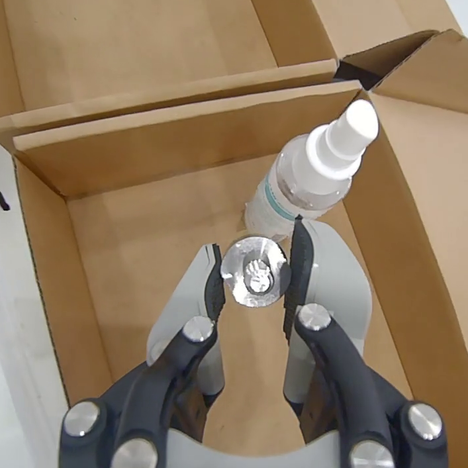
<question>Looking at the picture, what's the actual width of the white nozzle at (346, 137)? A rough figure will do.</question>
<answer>2 cm</answer>
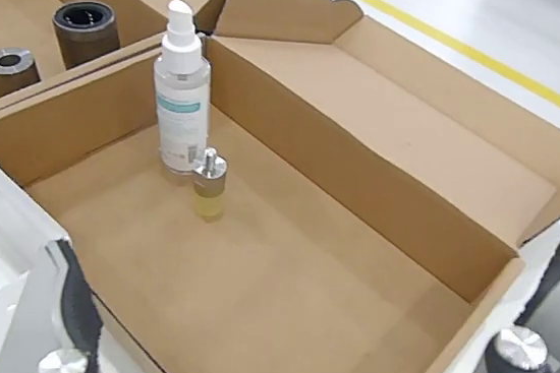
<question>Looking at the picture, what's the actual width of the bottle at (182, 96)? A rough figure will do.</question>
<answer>4 cm</answer>
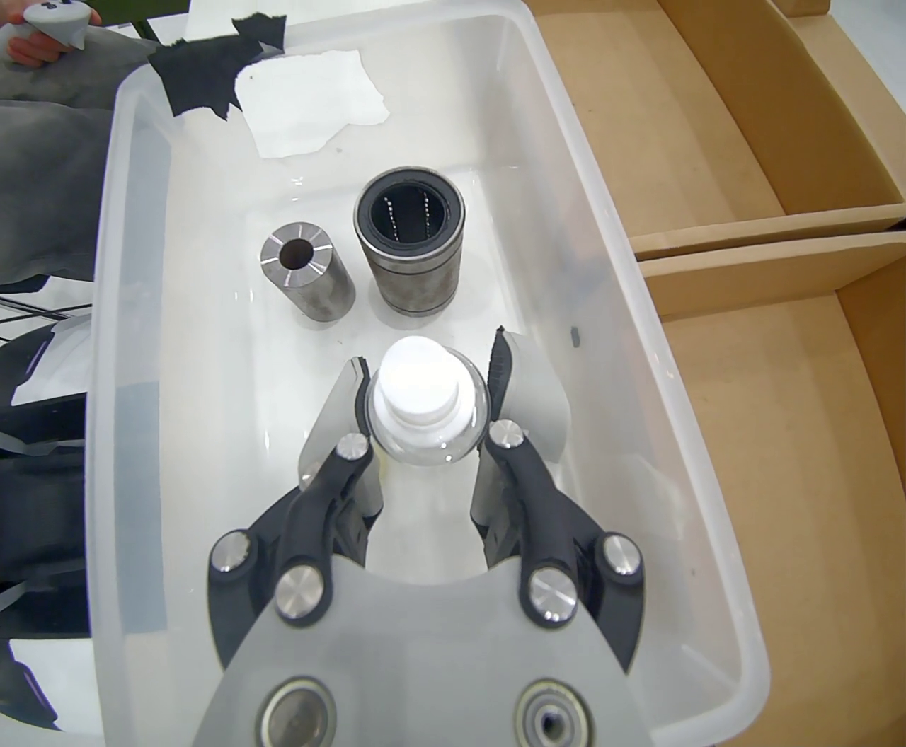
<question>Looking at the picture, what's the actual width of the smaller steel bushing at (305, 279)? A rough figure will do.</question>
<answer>3 cm</answer>
